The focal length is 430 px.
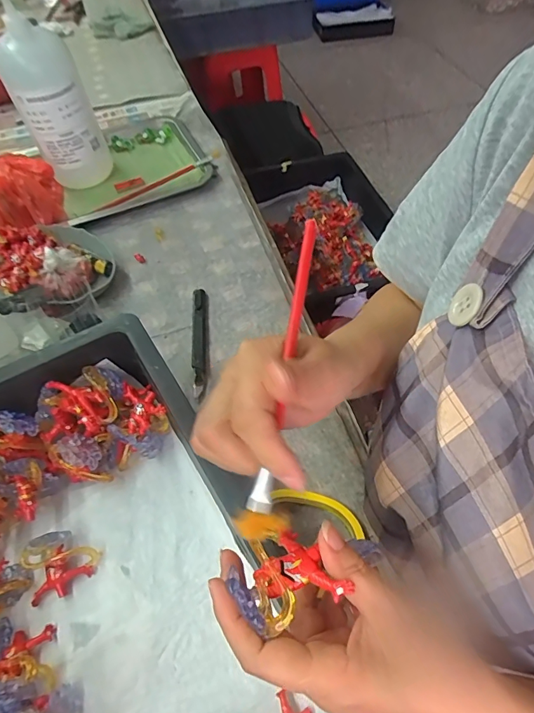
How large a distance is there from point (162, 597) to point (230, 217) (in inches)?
19.40

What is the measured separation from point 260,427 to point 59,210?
59.9 centimetres

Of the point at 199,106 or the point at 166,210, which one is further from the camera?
the point at 199,106

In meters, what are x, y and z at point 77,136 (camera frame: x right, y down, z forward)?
(-0.249, -0.286, 0.628)

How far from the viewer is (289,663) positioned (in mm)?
173

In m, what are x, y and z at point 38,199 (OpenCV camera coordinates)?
(-0.298, -0.201, 0.614)

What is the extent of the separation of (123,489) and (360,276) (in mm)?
669

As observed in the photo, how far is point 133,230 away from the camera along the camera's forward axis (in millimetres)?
630

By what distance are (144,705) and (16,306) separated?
15.48 inches

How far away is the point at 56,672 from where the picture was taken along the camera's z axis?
0.31 m

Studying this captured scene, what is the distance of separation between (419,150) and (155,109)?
1.50m

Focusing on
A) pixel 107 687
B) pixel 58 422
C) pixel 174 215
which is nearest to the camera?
pixel 107 687

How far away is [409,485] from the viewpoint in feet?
0.90

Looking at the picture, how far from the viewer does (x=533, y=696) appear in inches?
7.15

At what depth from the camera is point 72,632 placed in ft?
1.07

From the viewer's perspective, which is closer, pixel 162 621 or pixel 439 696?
pixel 439 696

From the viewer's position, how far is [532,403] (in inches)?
7.30

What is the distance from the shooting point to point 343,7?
240.1cm

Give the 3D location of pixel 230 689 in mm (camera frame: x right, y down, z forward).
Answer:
(-27, 247, 292)

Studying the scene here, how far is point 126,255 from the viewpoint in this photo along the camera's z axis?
0.60 metres

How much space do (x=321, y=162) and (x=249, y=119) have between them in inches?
10.60

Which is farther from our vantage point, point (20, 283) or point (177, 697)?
point (20, 283)

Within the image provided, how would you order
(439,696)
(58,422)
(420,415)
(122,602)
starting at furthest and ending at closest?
1. (58,422)
2. (122,602)
3. (420,415)
4. (439,696)
